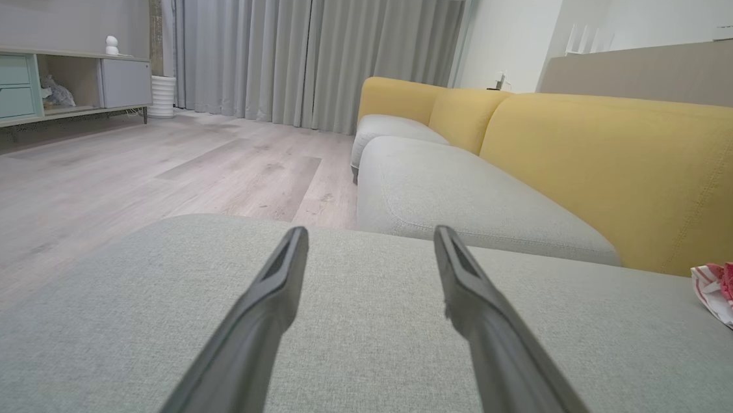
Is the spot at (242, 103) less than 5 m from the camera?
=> Yes
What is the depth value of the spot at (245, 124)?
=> It's about 3.33 m away.
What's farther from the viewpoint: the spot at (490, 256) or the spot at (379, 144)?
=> The farther one is the spot at (379, 144).
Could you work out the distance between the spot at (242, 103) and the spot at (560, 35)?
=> Approximately 3.14 m.
